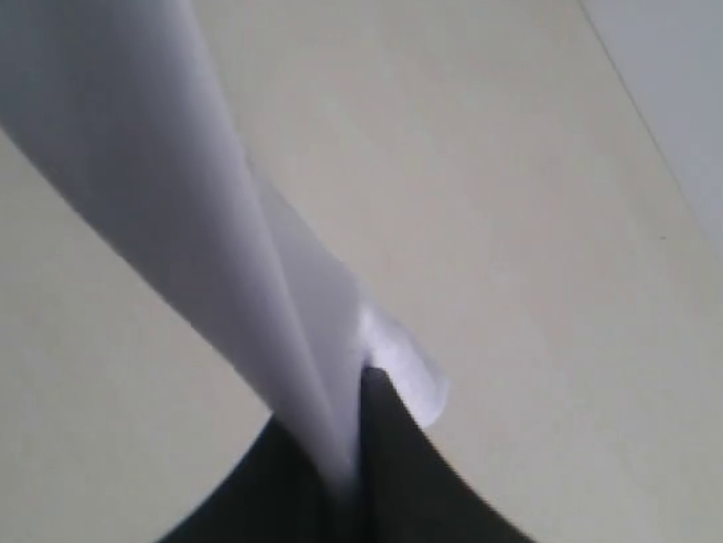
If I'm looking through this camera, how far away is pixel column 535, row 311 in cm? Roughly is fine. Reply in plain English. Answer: Approximately 44 centimetres.
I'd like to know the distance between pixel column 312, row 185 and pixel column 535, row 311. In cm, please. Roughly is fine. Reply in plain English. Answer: Somewhere around 17 centimetres.
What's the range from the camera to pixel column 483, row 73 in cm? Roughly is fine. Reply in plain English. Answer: Depth: 44 centimetres.
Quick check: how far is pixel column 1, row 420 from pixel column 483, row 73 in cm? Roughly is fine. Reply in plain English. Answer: It's about 35 centimetres.
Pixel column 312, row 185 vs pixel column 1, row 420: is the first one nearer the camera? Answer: No.
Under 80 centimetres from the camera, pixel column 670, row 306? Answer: Yes.
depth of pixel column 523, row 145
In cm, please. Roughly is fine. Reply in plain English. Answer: Roughly 44 centimetres from the viewpoint.
